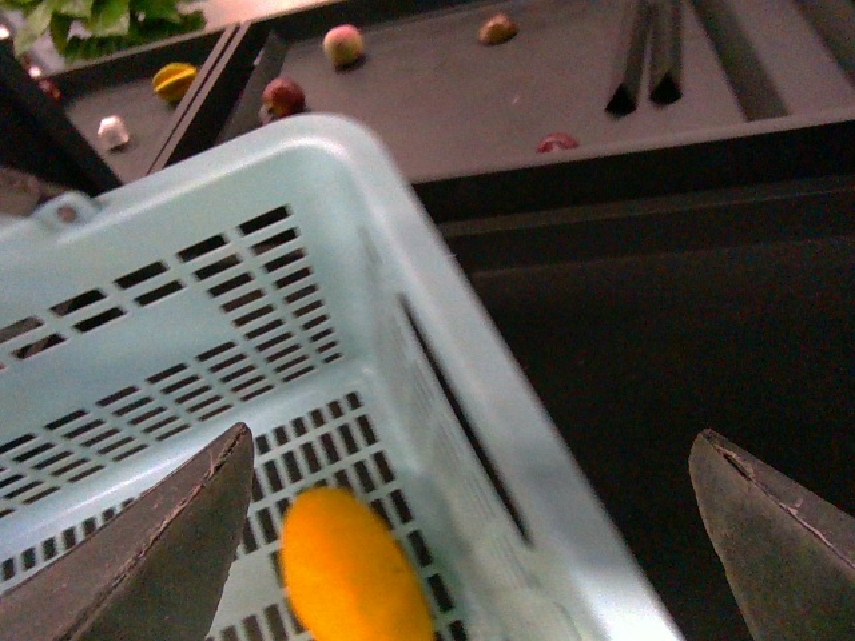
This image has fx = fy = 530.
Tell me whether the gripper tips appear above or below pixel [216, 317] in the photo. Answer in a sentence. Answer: In the photo, the gripper tips are below pixel [216, 317].
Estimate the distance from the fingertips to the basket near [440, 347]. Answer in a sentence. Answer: From the fingertips, the distance to the basket near [440, 347] comes to 0.075 m.
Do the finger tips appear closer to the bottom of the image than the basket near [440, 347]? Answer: Yes.
